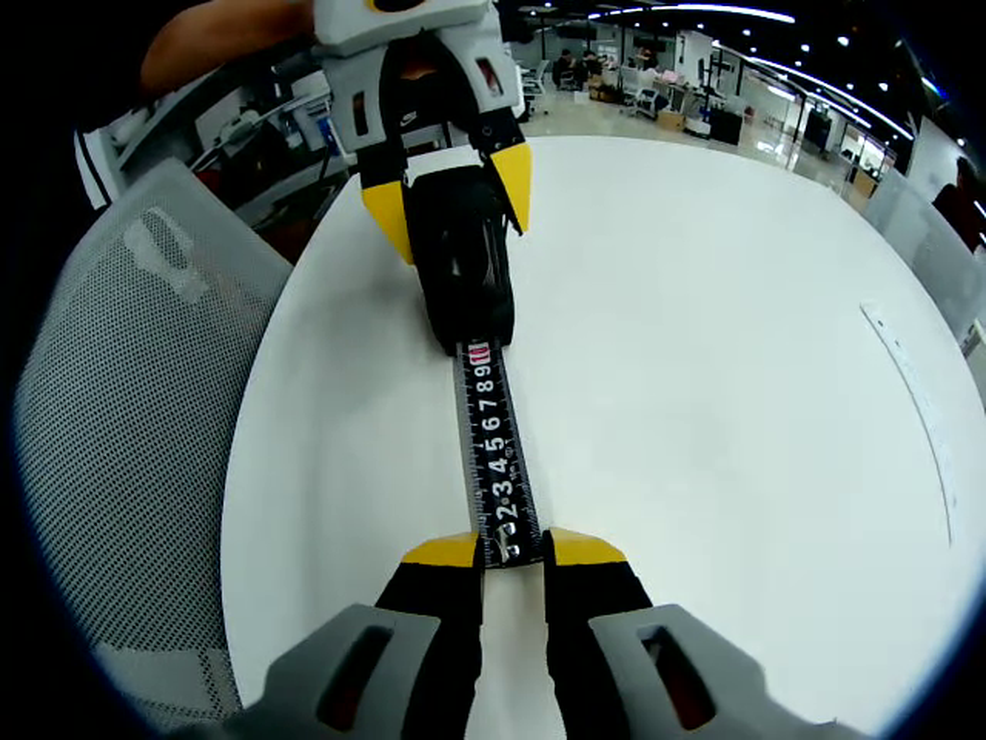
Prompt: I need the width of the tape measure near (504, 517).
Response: 0.025 m.

